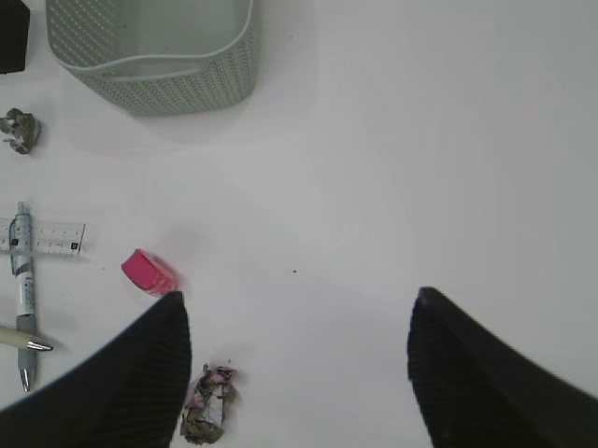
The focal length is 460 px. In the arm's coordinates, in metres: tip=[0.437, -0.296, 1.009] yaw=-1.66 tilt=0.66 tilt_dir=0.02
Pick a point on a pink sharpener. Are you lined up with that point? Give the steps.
Pink sharpener: pixel (149, 273)
Going straight down, the gripper lands at: (316, 310)
Error right in the picture ≈ -0.118 m
Error up in the picture ≈ 0.027 m
Picture right, in the arm's axes = (cos(yaw), sin(yaw)) = (cos(-1.66), sin(-1.66)) = (-0.089, -0.996)
Picture up, in the arm's axes = (-sin(yaw), cos(yaw)) = (0.996, -0.089)
Move = error right × picture right + error up × picture up = -0.118 × (-0.089, -0.996) + 0.027 × (0.996, -0.089) = (0.037, 0.115) m
Target = tip + move = (0.437, -0.296) + (0.037, 0.115) = (0.474, -0.181) m
Length of the move = √(0.037² + 0.115²) = 0.121 m
Lined up (within 0.02 m)? 0.121 ≥ 0.02, so no
